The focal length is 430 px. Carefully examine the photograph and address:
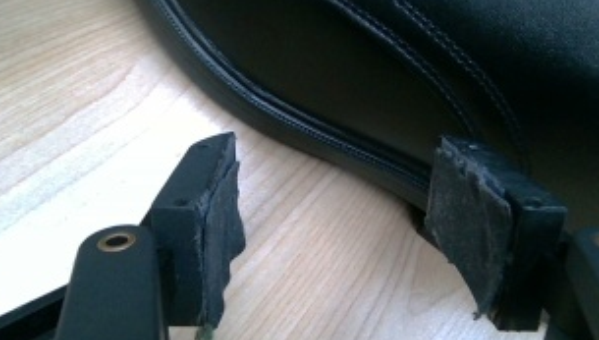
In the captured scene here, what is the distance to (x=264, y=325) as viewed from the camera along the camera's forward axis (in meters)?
0.13

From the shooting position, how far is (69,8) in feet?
0.49

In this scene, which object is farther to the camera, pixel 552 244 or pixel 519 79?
pixel 519 79

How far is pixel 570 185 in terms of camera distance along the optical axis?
3.69 inches

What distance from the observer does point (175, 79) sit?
0.15 meters

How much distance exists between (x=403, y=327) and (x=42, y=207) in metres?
0.12

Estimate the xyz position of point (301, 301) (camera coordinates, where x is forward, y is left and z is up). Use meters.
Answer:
(0.139, -0.001, -0.042)

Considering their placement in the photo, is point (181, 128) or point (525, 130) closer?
point (525, 130)

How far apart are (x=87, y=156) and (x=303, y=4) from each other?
8.1cm

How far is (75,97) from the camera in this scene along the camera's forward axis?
138 mm

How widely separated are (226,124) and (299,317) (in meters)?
0.07

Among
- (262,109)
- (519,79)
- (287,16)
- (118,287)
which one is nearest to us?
(118,287)

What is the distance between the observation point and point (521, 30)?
0.10 meters

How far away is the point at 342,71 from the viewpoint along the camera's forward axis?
0.405 ft

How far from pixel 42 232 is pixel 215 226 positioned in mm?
70

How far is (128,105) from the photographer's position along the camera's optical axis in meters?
0.14

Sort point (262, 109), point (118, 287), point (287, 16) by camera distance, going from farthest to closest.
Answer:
point (262, 109) → point (287, 16) → point (118, 287)

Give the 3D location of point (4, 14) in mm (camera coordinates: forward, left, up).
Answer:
(141, 100, 53)

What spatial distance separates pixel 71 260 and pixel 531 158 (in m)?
0.12

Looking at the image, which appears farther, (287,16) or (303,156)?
(303,156)

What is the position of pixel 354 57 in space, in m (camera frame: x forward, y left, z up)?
(0.118, -0.015, 0.031)

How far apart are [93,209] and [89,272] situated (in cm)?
7.2

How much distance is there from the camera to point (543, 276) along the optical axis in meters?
0.07
